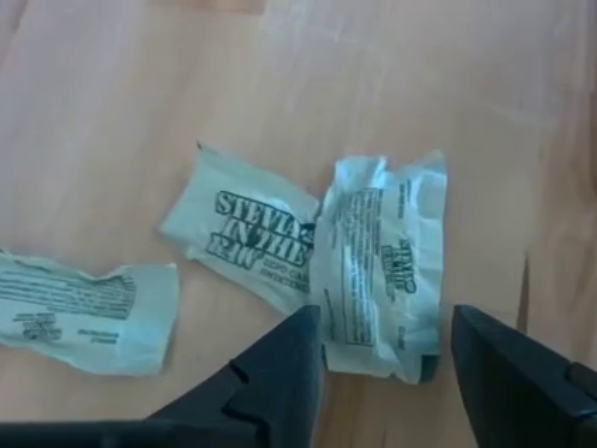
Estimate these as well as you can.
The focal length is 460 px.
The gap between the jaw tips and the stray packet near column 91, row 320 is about 3.0 in.
